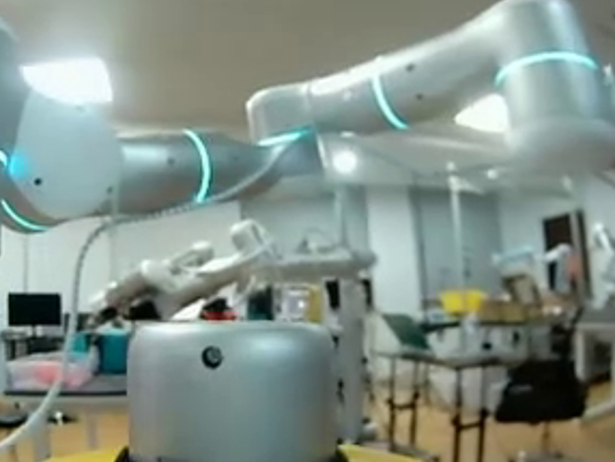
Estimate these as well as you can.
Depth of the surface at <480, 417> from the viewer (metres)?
Around 1.85 m.
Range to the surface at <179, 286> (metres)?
1.46 m from the camera.
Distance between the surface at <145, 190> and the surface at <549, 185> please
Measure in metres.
About 5.87 m apart.
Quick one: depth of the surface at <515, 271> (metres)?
I'd estimate 4.02 m.
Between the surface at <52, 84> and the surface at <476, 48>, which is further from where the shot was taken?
It would be the surface at <52, 84>.
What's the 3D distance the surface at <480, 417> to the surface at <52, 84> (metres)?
I'd say 3.33 m.
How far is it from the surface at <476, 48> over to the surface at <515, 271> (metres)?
Close to 4.02 m.
